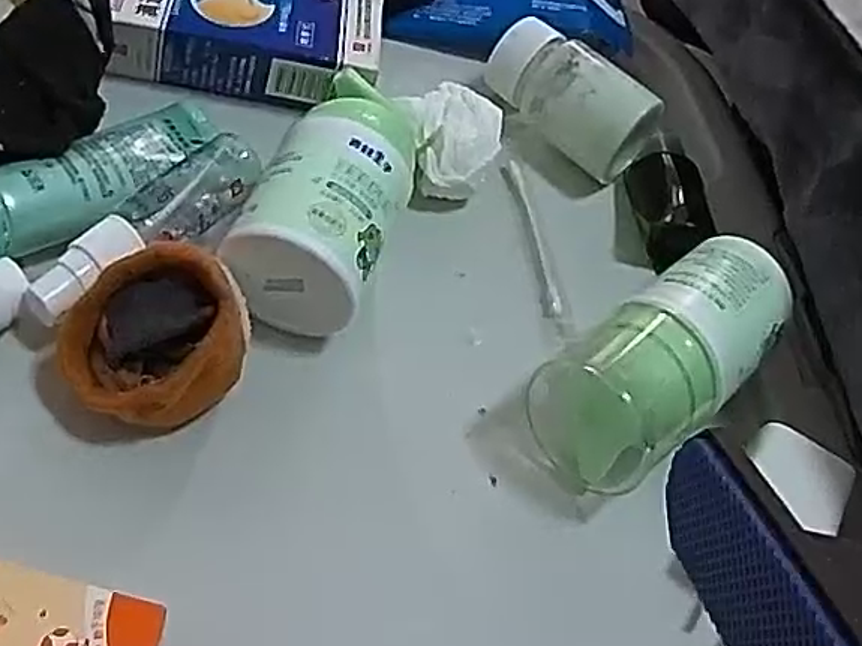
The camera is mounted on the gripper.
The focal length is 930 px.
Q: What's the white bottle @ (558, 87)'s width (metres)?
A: 0.04 metres.
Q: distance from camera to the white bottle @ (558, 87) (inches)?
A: 14 inches.
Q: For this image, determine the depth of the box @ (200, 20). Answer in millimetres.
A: 345 millimetres.
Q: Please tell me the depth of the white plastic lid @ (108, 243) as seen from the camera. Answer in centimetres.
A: 28 centimetres.
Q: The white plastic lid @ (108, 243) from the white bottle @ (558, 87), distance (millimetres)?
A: 186 millimetres.
